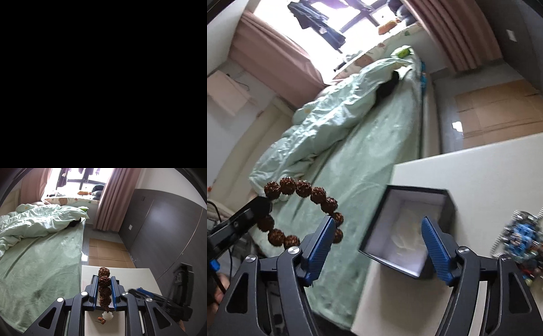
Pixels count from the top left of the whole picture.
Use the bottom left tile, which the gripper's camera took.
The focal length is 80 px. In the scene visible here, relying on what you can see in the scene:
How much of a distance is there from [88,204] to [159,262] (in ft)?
5.001

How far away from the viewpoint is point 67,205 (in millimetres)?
1189

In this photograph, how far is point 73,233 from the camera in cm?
54.4

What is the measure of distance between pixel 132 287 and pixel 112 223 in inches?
58.45

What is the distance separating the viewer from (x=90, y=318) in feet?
0.679

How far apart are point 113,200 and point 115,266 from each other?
1165 millimetres

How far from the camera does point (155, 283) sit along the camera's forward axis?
1.274 ft

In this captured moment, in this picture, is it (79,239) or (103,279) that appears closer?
(103,279)

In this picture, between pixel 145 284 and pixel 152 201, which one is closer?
pixel 145 284

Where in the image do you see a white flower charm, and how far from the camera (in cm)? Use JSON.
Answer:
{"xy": [107, 315], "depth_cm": 11.5}

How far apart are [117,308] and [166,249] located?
84.7 cm

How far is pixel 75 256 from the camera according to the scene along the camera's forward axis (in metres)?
0.398

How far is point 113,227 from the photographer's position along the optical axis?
1613mm

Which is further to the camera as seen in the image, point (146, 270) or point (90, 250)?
point (90, 250)

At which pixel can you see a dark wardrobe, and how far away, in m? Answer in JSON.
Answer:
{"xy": [161, 226], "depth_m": 0.670}

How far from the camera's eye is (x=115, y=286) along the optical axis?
9.3 cm

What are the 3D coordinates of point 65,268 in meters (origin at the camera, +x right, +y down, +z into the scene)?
(-0.169, 0.046, 0.322)

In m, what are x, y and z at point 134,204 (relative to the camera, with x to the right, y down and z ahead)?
(0.562, -0.988, 1.155)

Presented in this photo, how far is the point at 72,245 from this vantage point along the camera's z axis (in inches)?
17.92
